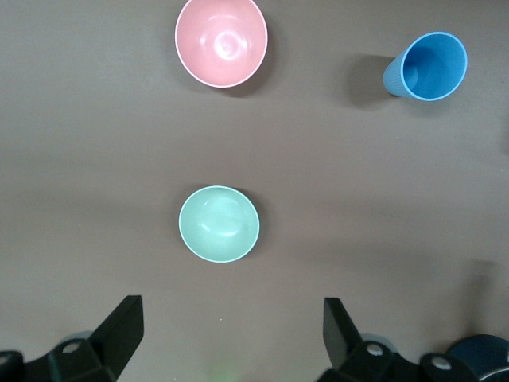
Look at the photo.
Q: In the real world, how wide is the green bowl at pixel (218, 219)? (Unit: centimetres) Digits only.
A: 13.9
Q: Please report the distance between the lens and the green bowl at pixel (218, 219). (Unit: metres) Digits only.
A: 0.568
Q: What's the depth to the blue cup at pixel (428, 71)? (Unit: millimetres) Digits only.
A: 466
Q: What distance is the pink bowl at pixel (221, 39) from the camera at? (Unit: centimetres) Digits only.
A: 48.9
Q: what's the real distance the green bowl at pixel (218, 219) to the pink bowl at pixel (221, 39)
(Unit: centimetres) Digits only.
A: 30.5
